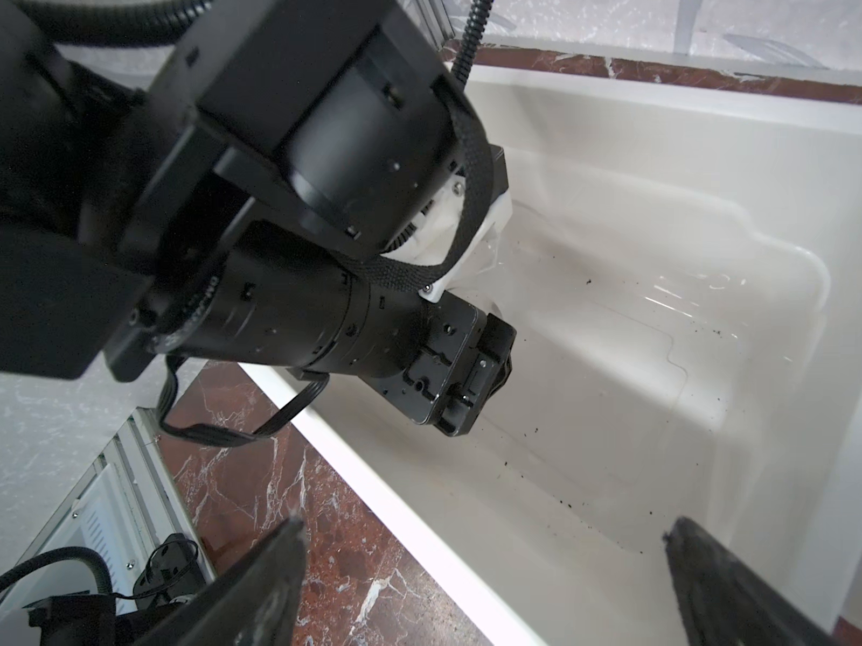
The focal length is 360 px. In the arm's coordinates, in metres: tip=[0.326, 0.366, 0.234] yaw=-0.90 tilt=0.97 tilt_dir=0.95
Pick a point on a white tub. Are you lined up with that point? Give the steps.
White tub: at (738, 250)
Where the gripper would land if it went straight down: (584, 518)
Error right in the picture ≈ 0.126 m
Error up in the picture ≈ 0.148 m
Picture right, in the arm's axes = (cos(yaw), sin(yaw)) = (cos(-0.90), sin(-0.90)) = (0.622, -0.783)
Picture up, in the arm's axes = (-sin(yaw), cos(yaw)) = (0.783, 0.622)
Move = error right * picture right + error up * picture up = 0.126 * (0.622, -0.783) + 0.148 * (0.783, 0.622) = (0.194, -0.007) m
Goal = tip + move = (0.326, 0.366) + (0.194, -0.007) = (0.520, 0.359) m
Length of the move = sqrt(0.194^2 + (-0.007)^2) = 0.194 m
Lined up (within 0.02 m)? 0.194 >= 0.02, so no
